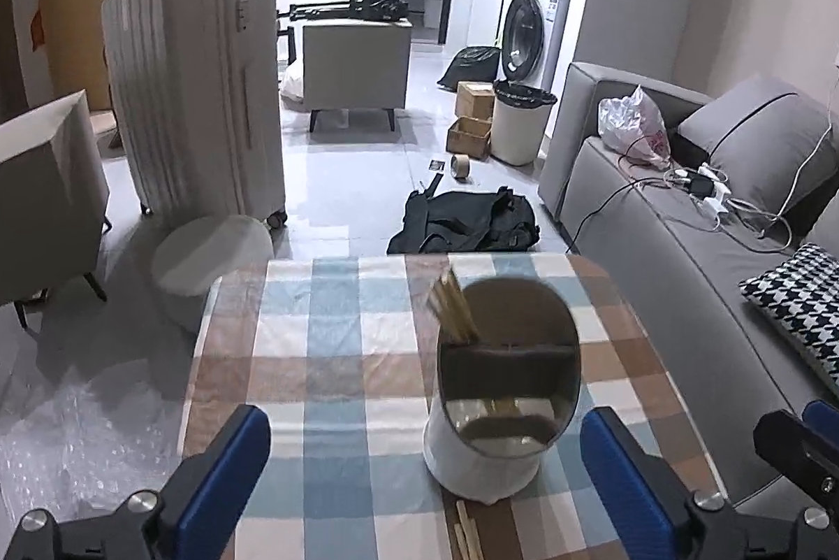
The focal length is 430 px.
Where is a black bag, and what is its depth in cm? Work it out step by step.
Location: (472, 221)
Endpoints: (403, 216), (532, 212)
Size in pixels = sqrt((532 - 403)**2 + (216 - 212)**2) = 129 px
Physical size ~ 36.4 cm
Depth = focal length * physical size / size in pixels = 430 * 36.4 / 129 = 121.3 cm
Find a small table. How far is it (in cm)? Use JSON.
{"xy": [311, 327], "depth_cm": 50.3}
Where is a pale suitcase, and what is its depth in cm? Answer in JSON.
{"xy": [192, 89], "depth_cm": 72.7}
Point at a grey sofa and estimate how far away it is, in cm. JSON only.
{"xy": [667, 242], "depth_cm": 77.8}
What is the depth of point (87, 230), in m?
0.82
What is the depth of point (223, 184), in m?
0.94
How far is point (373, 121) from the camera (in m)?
1.84
